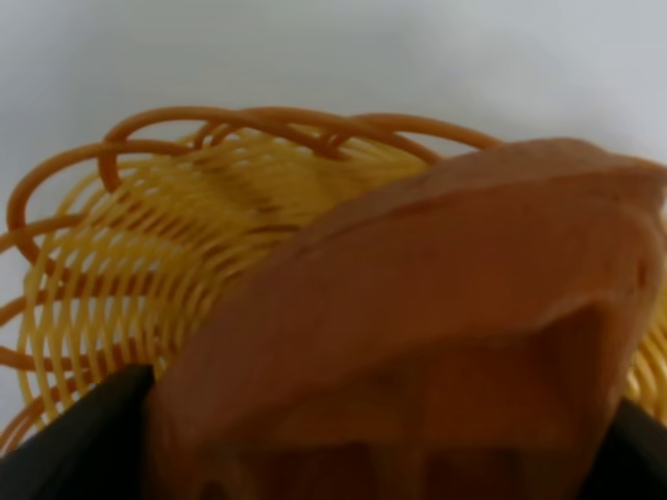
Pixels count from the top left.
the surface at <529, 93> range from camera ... 157 mm
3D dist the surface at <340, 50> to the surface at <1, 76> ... 99 mm
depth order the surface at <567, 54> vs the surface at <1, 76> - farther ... the surface at <1, 76>
